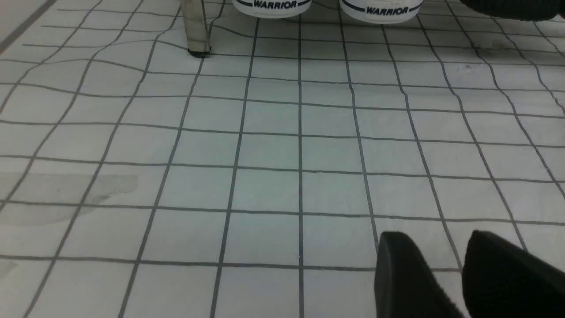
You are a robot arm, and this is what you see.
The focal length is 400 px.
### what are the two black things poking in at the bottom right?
the gripper's fingers

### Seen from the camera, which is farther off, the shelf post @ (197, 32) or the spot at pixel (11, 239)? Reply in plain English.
I think the shelf post @ (197, 32).

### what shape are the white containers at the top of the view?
They look round, with curved bottom edges.

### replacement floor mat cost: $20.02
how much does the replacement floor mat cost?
$20.02

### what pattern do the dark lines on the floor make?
They form a grid of squares across the pale floor.

